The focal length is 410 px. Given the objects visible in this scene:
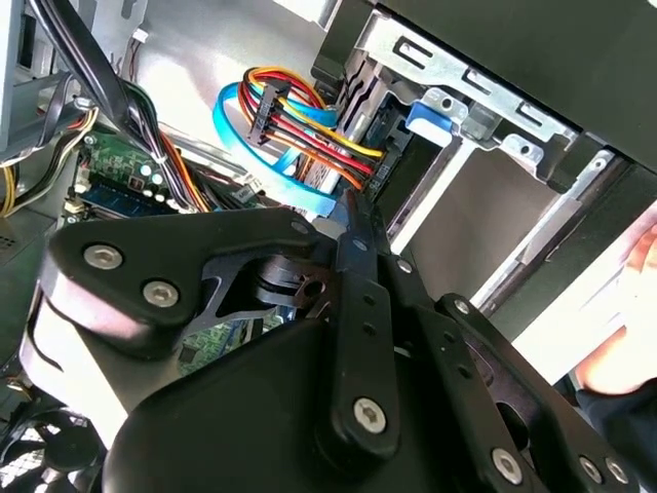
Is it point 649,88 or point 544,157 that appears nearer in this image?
point 649,88

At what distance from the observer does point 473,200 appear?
248mm

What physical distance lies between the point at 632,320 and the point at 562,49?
1.278 feet

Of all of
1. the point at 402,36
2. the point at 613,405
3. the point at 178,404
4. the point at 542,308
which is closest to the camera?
the point at 178,404

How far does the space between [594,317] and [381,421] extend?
0.433 meters

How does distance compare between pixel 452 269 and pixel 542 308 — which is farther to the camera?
pixel 452 269

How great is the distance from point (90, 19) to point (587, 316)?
1.554 feet

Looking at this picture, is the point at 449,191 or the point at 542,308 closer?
the point at 542,308

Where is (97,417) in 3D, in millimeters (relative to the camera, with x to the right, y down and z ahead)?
(-40, 30, 70)

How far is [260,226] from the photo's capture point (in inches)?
4.10

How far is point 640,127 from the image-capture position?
0.133 m

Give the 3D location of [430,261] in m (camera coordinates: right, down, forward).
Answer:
(0.070, 0.012, 0.275)

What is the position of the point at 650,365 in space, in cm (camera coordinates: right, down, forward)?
(35.6, 13.3, 44.3)

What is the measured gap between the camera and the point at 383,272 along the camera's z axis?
120mm

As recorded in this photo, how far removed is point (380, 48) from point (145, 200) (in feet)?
0.798

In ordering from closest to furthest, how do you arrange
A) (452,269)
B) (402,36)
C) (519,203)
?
(402,36) < (519,203) < (452,269)

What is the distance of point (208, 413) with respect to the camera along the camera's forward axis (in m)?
0.061

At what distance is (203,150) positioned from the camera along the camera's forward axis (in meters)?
0.312

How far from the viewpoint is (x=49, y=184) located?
30.4 centimetres

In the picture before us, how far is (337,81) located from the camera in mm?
256

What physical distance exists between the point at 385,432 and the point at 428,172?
0.396ft

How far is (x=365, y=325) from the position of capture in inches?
3.34

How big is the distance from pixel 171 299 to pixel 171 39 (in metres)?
0.263
